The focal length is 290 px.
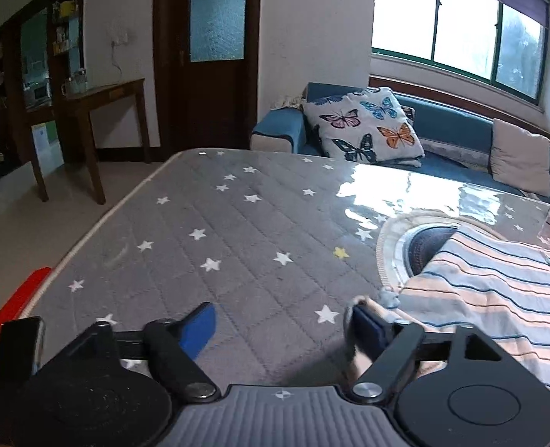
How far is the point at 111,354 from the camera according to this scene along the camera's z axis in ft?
0.232

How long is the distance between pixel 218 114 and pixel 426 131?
5.210 feet

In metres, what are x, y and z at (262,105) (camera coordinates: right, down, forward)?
(-0.093, -0.865, 1.975)

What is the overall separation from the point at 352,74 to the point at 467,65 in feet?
4.676

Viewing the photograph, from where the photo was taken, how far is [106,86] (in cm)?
173.7

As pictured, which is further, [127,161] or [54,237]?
[127,161]

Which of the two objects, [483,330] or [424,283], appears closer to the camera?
[483,330]

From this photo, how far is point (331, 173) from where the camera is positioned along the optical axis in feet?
1.910

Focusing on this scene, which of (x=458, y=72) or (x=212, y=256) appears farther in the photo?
(x=458, y=72)

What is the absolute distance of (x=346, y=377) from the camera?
0.226m

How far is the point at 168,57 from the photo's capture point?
1.952 m

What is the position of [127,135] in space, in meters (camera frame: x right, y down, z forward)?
(-1.332, -0.804, 2.263)

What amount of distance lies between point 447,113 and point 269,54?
4.237ft

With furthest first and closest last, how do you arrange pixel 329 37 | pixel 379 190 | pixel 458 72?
pixel 458 72
pixel 329 37
pixel 379 190

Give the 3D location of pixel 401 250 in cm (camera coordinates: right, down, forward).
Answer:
(18.0, 3.7, 38.0)

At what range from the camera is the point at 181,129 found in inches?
91.33

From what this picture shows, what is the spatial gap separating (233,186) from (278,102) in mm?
1594

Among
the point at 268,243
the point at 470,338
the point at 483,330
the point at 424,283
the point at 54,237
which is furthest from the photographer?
the point at 54,237

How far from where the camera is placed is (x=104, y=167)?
7.627 feet

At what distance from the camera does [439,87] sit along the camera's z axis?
2.036 metres

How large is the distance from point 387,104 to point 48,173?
3.237 meters

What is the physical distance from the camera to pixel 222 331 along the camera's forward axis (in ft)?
0.874

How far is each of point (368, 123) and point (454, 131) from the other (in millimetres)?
740
